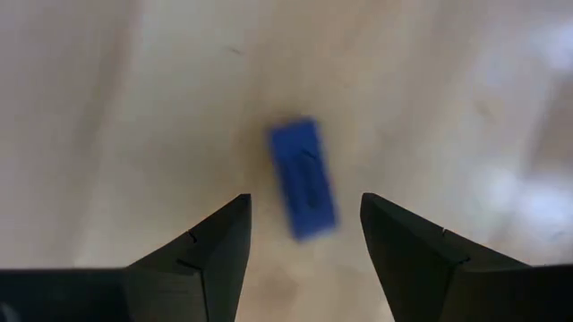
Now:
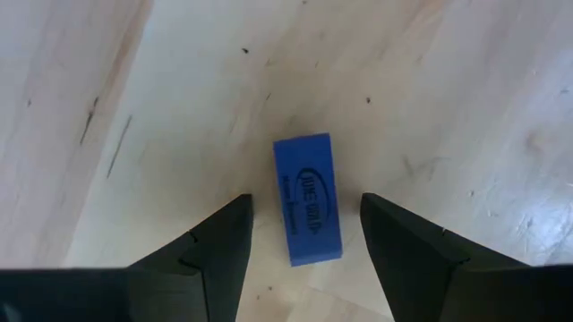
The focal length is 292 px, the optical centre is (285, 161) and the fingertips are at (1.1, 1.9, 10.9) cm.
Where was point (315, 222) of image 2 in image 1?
[313, 198]
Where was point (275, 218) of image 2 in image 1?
[276, 202]
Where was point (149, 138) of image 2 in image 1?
[149, 138]
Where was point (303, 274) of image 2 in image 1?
[307, 250]
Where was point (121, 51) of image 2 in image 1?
[114, 57]
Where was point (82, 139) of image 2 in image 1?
[82, 144]
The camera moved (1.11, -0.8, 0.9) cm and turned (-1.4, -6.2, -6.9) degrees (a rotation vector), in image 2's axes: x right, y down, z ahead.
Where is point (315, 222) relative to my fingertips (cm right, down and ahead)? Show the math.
Match in image 1: (313, 198)
Lens distortion: small
Without the rotation = (313, 198) rotated by (1.4, 6.2, 6.9) degrees = (341, 196)
Disparity in x = 341 - 315 = 26 px
Pixels from centre = 341 - 285 = 56 px
Depth = (focal length * move right - pixels from centre * move ahead) / disparity = (292 * 1.11 - 56 * 0.9) / 26 = (324.12 - 50.4) / 26 = 273.72 / 26 = 10.5 cm
Right of the camera = (x - centre x) * depth / focal length = (315 - 285) * 10.5 / 292 = 1.1 cm
Down from the camera = (y - centre y) * depth / focal length = (222 - 161) * 10.5 / 292 = 2.2 cm
From the fingertips = (right, down, depth) - fingertips = (1.1, 2.2, 10.5) - (1.1, 1.9, 10.9) = (0.0, 0.3, -0.4) cm
Between the fingers? yes
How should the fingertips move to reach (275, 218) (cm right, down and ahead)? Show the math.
Match in image 1: (276, 202)
Lens distortion: small
Without the rotation = (276, 202) rotated by (1.4, 6.2, 6.9) degrees = (303, 195)
Disparity in x = 303 - 275 = 28 px
Pixels from centre = 303 - 285 = 18 px
Depth = (focal length * move right - pixels from centre * move ahead) / disparity = (292 * 1.11 - 18 * 0.9) / 28 = (324.12 - 16.2) / 28 = 307.92 / 28 = 11.0 cm
Right of the camera = (x - centre x) * depth / focal length = (275 - 285) * 11.0 / 292 = -0.4 cm
Down from the camera = (y - centre y) * depth / focal length = (218 - 161) * 11.0 / 292 = 2.1 cm
From the fingertips = (right, down, depth) - fingertips = (-0.4, 2.1, 11.0) - (1.1, 1.9, 10.9) = (-1.5, 0.2, 0.1) cm
Between the fingers? yes
